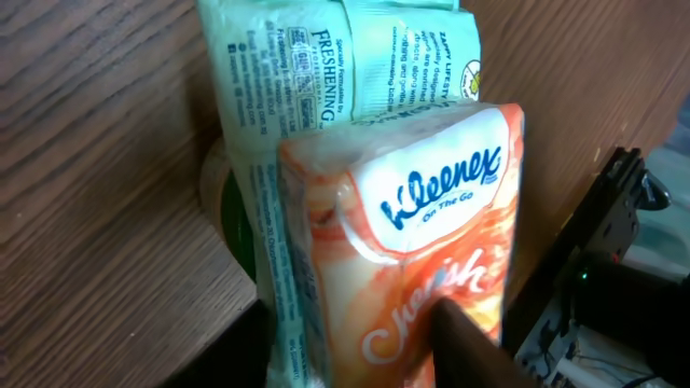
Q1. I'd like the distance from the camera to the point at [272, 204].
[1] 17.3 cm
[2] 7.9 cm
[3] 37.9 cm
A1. 2

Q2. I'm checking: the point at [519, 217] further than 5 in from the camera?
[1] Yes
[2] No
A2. 1

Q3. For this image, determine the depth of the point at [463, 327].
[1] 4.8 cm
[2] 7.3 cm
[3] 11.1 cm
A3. 2

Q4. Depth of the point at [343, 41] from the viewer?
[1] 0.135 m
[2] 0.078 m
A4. 2

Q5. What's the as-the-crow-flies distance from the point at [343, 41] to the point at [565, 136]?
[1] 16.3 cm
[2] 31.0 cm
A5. 2

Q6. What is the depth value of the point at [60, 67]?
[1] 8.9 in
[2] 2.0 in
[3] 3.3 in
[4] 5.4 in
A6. 4

